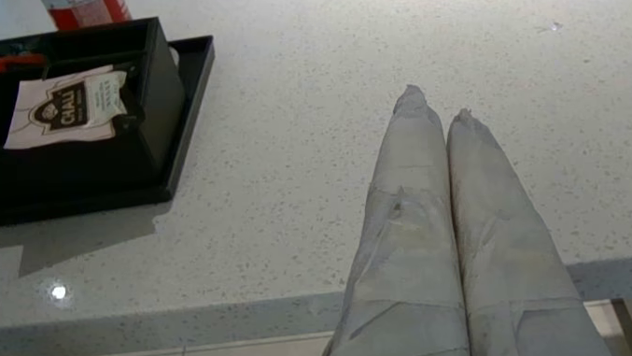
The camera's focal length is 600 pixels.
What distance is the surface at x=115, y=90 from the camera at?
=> 440 mm
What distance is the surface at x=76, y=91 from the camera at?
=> 449 mm
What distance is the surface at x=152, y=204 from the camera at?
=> 462 mm
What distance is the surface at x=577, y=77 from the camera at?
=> 495 mm
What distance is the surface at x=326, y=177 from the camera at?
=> 452 mm
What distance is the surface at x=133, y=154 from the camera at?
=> 439 mm
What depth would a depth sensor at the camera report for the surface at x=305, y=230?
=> 412 mm
